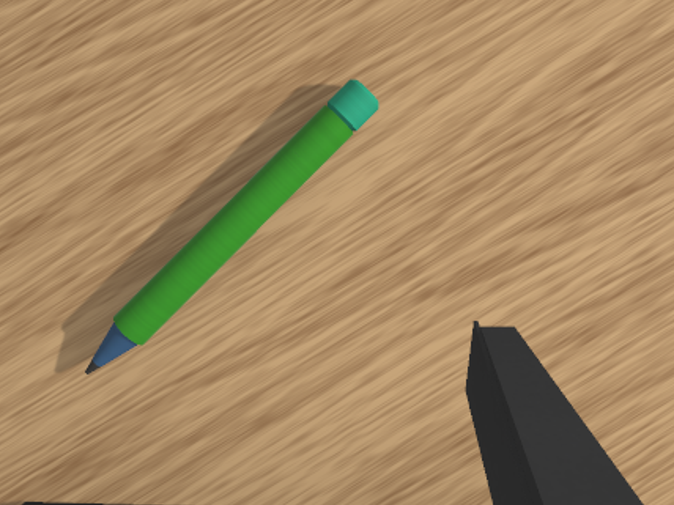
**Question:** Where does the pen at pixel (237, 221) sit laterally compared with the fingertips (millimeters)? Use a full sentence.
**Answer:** For the fingers to line up with the pen at pixel (237, 221), the hand should shift 10 mm right.

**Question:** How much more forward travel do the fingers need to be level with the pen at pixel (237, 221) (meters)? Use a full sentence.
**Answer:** The approach-axis offset between the TCP and the pen at pixel (237, 221) is 0.084 m.

